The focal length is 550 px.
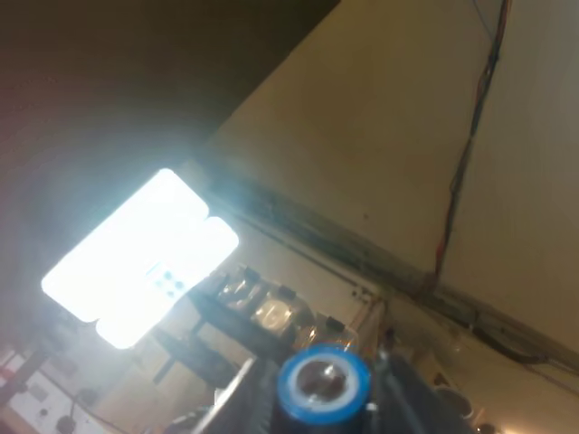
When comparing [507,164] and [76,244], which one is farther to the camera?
[507,164]

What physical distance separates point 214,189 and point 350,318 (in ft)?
2.120

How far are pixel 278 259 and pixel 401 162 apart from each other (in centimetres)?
54.7

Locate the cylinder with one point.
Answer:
(323, 382)

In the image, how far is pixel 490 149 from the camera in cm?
136.0

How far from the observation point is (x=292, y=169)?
173.0 centimetres

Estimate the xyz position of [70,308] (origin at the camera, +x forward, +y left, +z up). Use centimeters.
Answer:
(70.0, 29.1, -10.3)

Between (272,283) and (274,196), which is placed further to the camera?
(274,196)

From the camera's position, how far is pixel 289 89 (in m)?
1.544

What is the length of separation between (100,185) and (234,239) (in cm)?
28.4

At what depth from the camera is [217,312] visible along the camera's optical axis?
1468mm

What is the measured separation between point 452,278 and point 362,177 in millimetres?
417

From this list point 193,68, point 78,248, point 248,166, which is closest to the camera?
point 78,248

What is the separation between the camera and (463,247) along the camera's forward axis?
62.57 inches

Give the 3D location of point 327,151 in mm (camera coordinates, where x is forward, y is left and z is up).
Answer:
(1614, -77, 223)

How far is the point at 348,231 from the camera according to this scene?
1.777m

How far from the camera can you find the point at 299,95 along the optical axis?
1.538m

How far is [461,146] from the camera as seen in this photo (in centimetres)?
139.1
